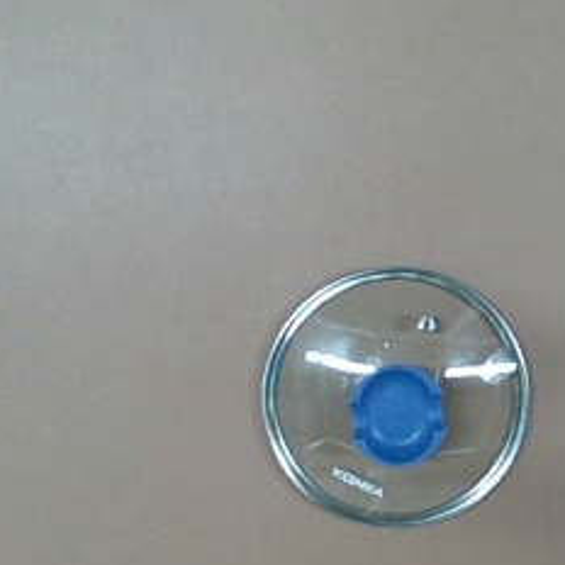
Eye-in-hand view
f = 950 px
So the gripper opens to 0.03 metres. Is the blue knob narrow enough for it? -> no
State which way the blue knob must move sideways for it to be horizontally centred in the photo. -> left
